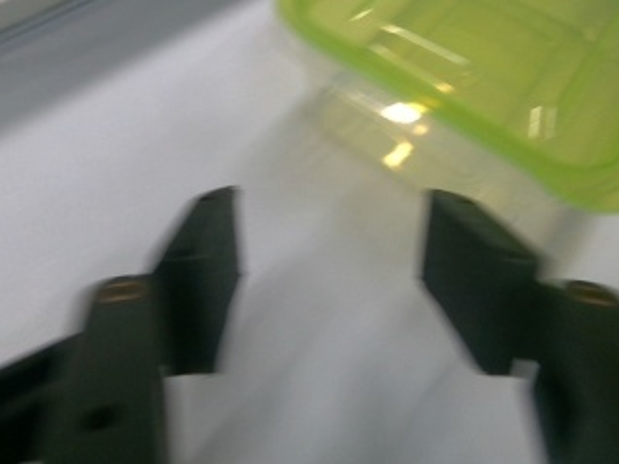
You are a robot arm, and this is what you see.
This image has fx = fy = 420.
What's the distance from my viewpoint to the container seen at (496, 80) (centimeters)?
Looks like 18.0 cm.
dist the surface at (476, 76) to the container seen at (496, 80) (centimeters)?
0.8 cm or so.
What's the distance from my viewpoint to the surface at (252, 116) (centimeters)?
Somewhere near 16.3 cm.
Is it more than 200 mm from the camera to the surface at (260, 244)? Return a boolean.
false
